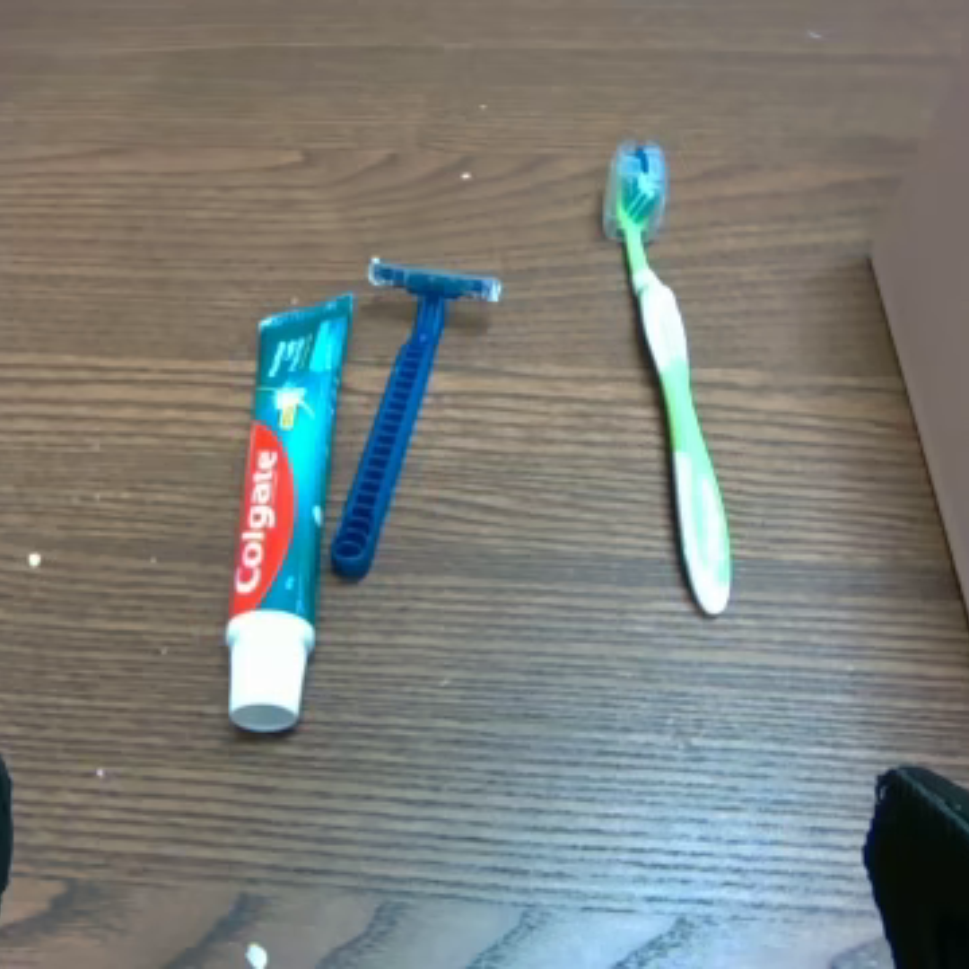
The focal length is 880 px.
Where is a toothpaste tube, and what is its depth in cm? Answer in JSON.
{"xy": [302, 335], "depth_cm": 26.9}
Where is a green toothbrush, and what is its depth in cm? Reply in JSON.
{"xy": [639, 162], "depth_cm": 31.2}
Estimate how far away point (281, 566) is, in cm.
21.2
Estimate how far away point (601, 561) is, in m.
0.237
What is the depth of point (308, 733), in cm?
20.8
